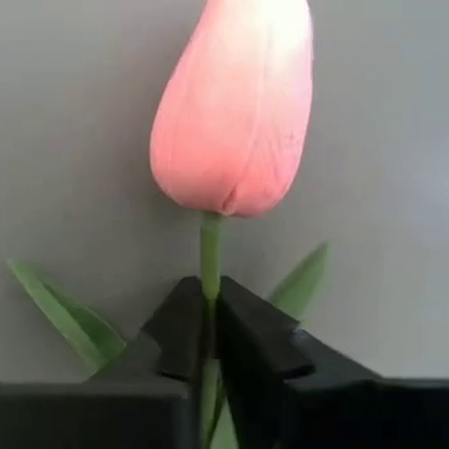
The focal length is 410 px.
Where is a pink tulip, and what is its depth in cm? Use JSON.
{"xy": [232, 114], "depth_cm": 8.0}
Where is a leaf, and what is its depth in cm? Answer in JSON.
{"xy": [296, 288], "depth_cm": 11.5}
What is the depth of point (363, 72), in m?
0.10
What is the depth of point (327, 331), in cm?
12.3
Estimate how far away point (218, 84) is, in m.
0.08
